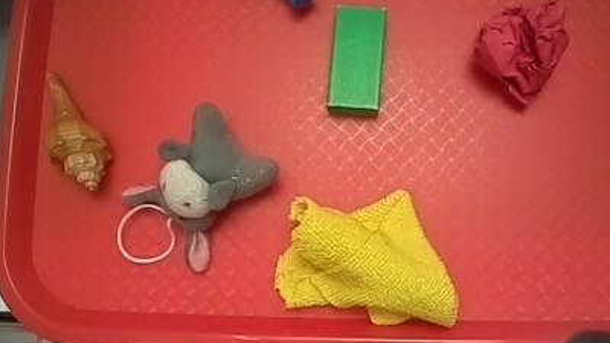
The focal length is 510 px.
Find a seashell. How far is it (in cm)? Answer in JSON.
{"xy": [78, 136], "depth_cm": 27.4}
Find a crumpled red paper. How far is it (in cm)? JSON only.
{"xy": [523, 49], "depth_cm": 27.2}
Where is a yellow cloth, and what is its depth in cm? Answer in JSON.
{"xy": [368, 256], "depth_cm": 25.0}
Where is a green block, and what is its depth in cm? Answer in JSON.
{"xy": [357, 58], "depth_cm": 28.6}
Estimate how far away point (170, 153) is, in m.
0.268
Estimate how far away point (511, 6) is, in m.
0.302
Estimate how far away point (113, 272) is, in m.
0.294
